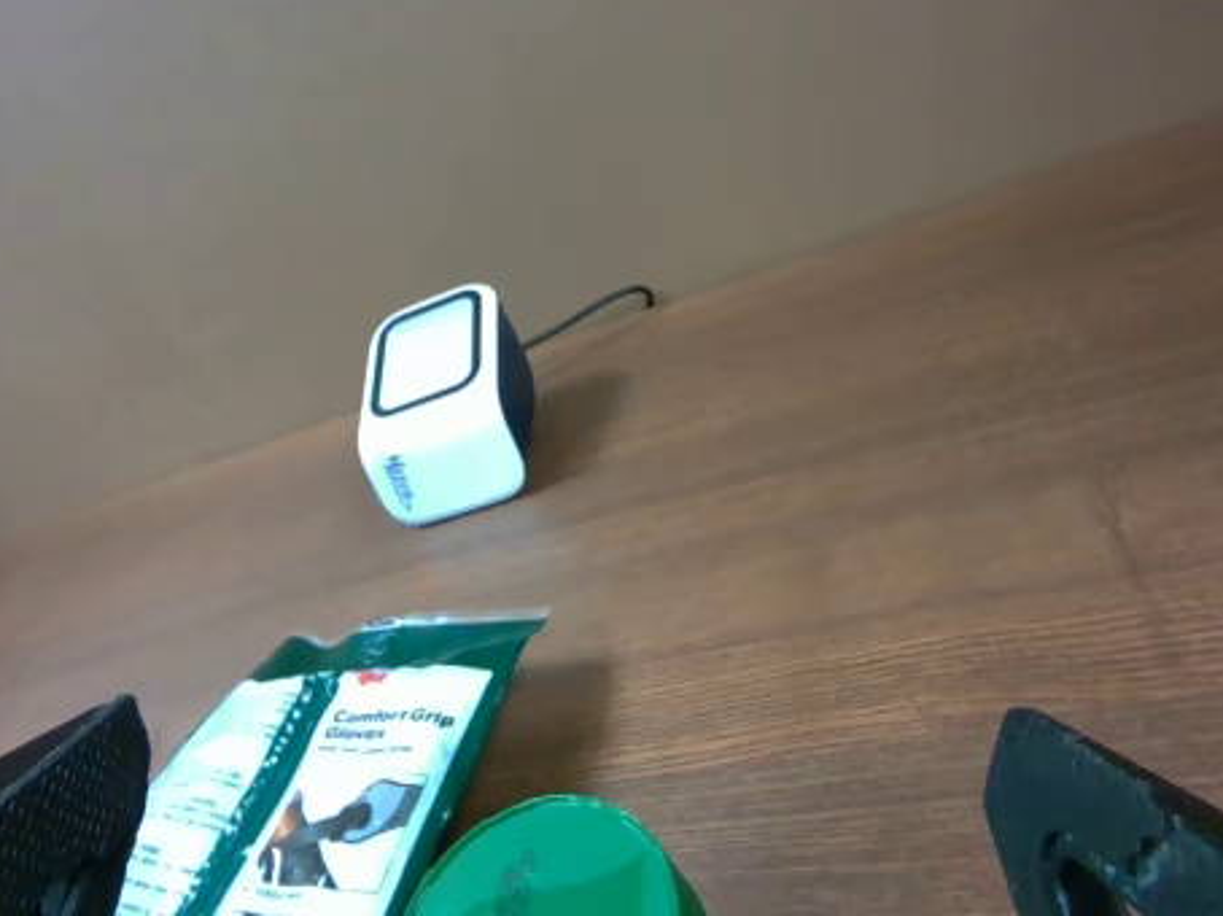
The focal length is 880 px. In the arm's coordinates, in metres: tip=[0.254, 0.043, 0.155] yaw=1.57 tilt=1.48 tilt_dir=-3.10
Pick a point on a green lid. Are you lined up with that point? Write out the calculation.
Green lid: at (561, 858)
Going straight down, the gripper lands: below the picture
Error right in the picture ≈ -0.040 m
Error up in the picture ≈ 0.052 m
Picture right, in the arm's axes = (cos(yaw), sin(yaw)) = (cos(1.57), sin(1.57)) = (0.001, 1.000)
Picture up, in the arm's axes = (-sin(yaw), cos(yaw)) = (-1.000, 0.001)
Move = error right × picture right + error up × picture up = -0.040 × (0.001, 1.000) + 0.052 × (-1.000, 0.001) = (-0.052, -0.040) m
New position = tip + move = (0.254, 0.043) + (-0.052, -0.040) = (0.202, 0.003) m
Length of the move = √((-0.052)² + (-0.040)²) = 0.066 m
Lined up (within 0.02 m)? 0.066 ≥ 0.02, so no
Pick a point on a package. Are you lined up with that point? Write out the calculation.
Package: at (303, 796)
Going straight down, the gripper lands: below the picture
Error right in the picture ≈ -0.151 m
Error up in the picture ≈ 0.124 m
Picture right, in the arm's axes = (cos(yaw), sin(yaw)) = (cos(1.57), sin(1.57)) = (0.001, 1.000)
Picture up, in the arm's axes = (-sin(yaw), cos(yaw)) = (-1.000, 0.001)
Move = error right × picture right + error up × picture up = -0.151 × (0.001, 1.000) + 0.124 × (-1.000, 0.001) = (-0.124, -0.151) m
New position = tip + move = (0.254, 0.043) + (-0.124, -0.151) = (0.130, -0.108) m
Length of the move = √((-0.124)² + (-0.151)²) = 0.195 m
Lined up (within 0.02 m)? 0.195 ≥ 0.02, so no
